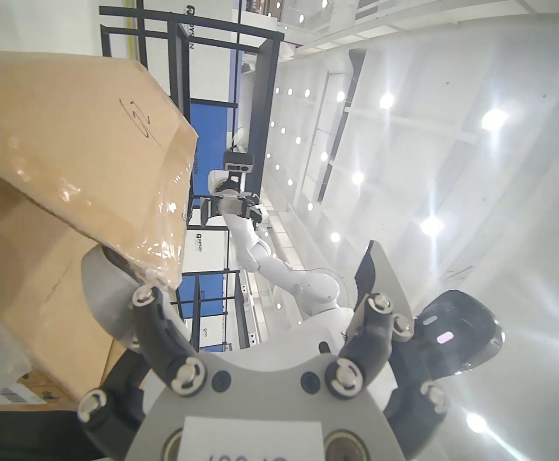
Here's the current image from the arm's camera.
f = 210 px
Of the two, the surface at 274,64 and the surface at 472,66, the one nearest the camera is the surface at 274,64.
The distance from the surface at 379,42 to the surface at 203,189 is 15 feet.
As the crow flies, the surface at 312,13 to the surface at 402,383 is 22 feet.
As far as I can tell, the surface at 319,263 is 19 feet from the camera.
As far as I can tell, the surface at 312,13 is 14 feet from the camera.
The camera is separated from the surface at 203,189 by 10 feet.
In camera coordinates, the surface at 379,42 has a depth of 13 feet.
